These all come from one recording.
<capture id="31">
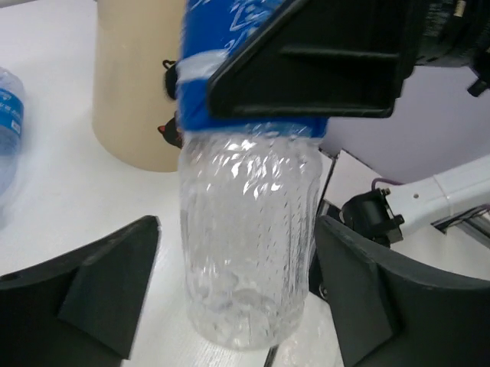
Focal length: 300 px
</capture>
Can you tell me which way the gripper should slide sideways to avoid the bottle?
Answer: right
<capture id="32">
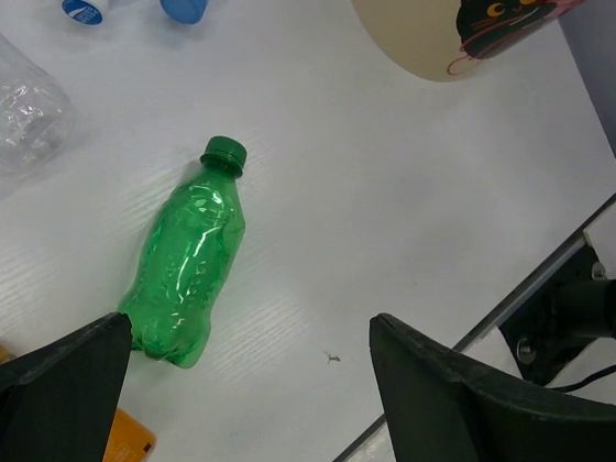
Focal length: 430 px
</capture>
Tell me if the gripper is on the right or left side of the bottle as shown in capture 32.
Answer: right
